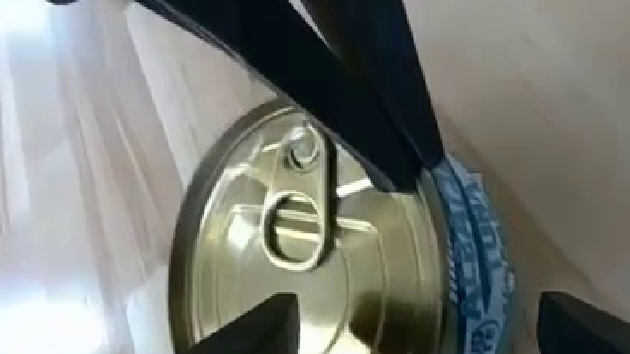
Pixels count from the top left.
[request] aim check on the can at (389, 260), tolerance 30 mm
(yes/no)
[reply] Yes
